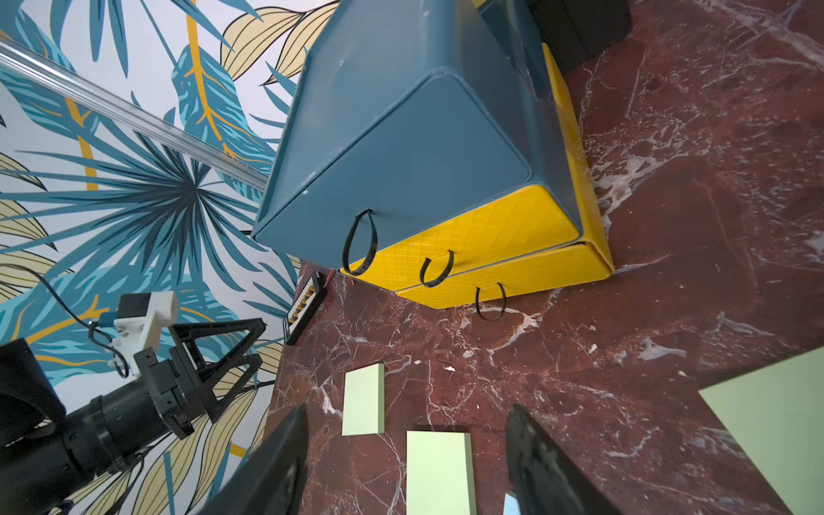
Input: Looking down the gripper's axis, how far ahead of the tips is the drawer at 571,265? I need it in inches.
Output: 5.2 inches
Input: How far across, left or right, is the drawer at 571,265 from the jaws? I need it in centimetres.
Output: Right by 12.5 centimetres
